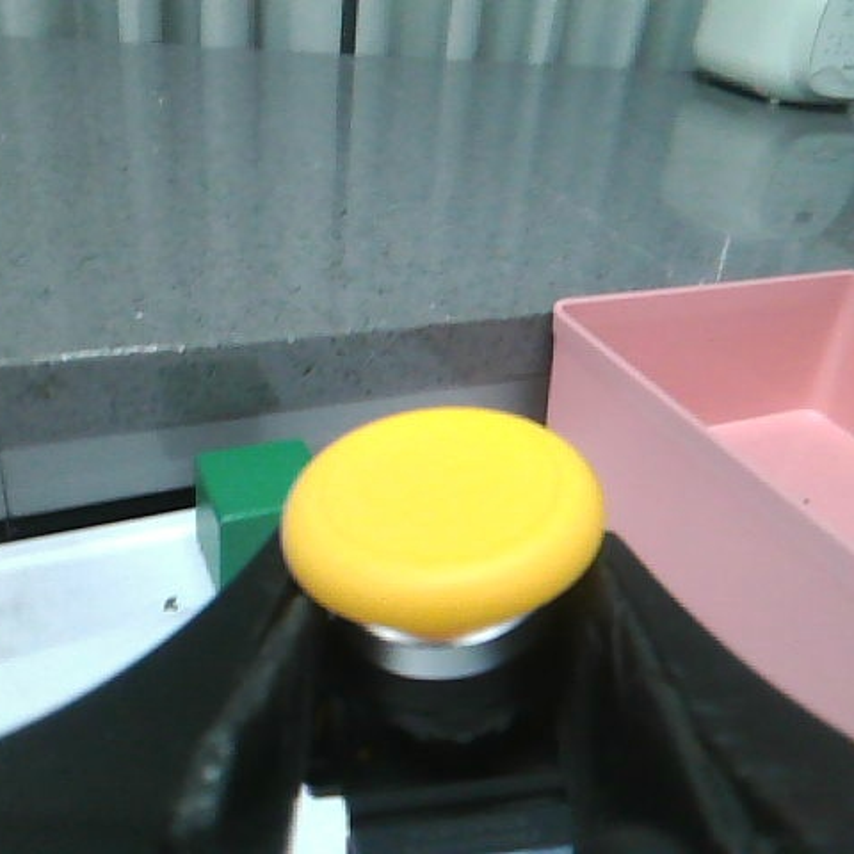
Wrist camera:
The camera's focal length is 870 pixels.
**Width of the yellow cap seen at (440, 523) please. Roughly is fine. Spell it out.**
Four centimetres.

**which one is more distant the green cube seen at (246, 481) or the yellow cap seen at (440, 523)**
The green cube.

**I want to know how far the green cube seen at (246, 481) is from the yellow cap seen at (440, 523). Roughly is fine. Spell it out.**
Twenty-eight centimetres.

